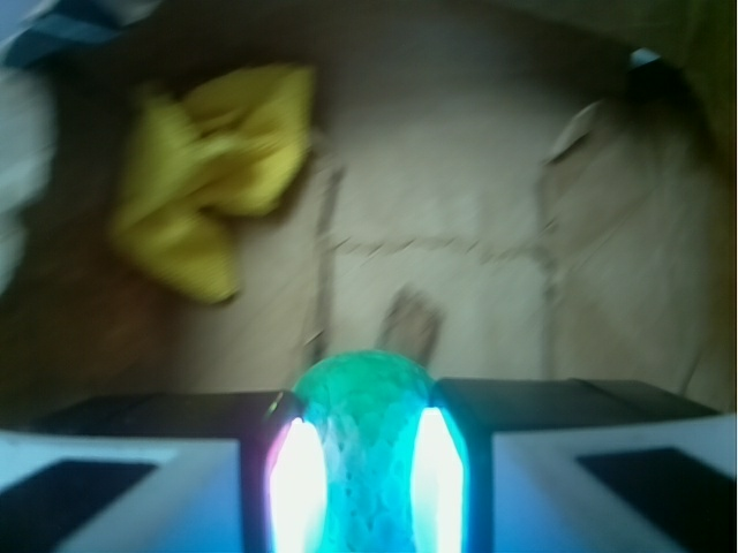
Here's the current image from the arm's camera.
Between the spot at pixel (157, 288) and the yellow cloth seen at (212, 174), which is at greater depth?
spot at pixel (157, 288)
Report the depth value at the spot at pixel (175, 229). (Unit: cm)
15
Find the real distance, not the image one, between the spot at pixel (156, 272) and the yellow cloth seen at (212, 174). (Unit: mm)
49
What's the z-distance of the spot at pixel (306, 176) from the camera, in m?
0.18
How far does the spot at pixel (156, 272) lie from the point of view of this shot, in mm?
160
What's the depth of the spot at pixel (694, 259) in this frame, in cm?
15
